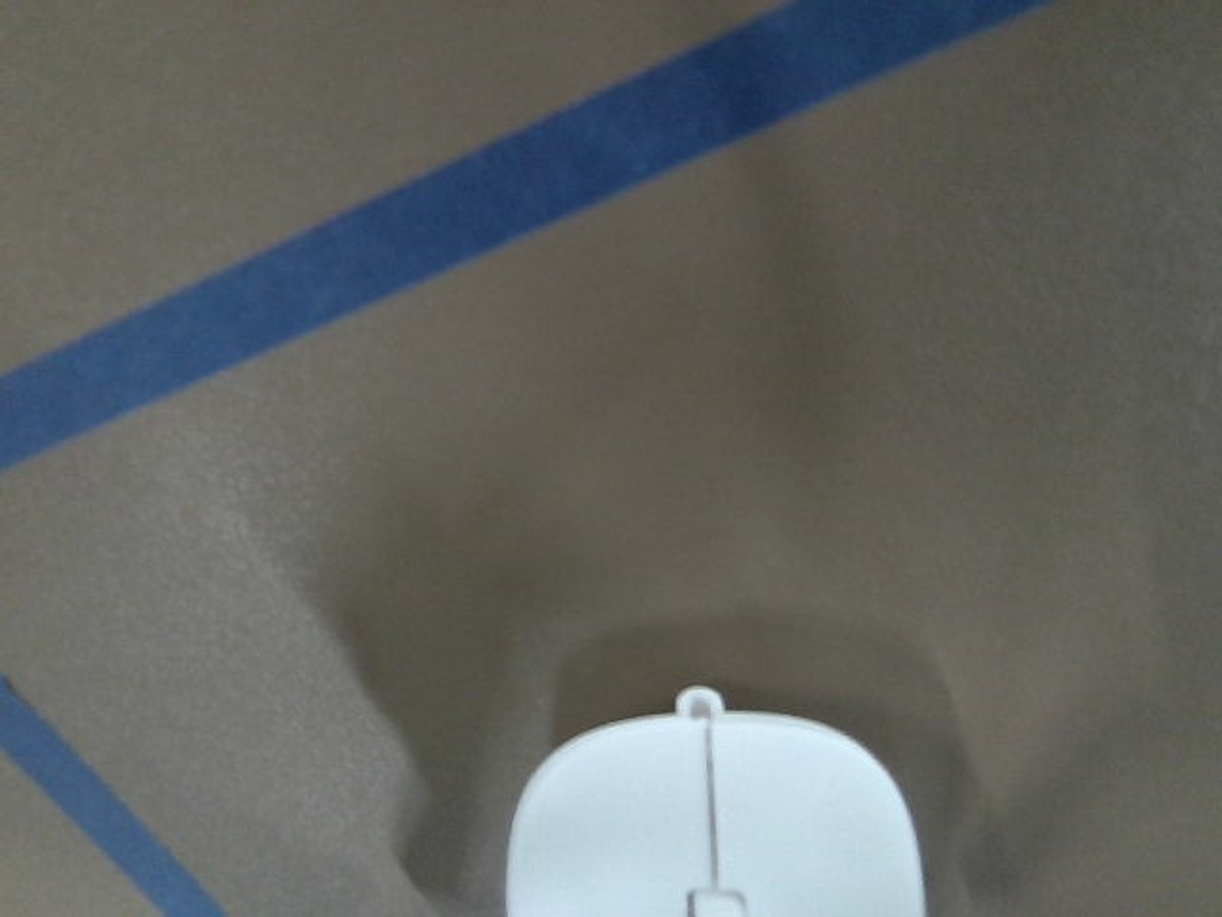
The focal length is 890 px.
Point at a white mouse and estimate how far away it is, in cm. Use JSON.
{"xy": [701, 810], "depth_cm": 13.2}
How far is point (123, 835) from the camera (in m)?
0.156
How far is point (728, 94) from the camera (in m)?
0.100
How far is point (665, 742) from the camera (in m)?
0.131
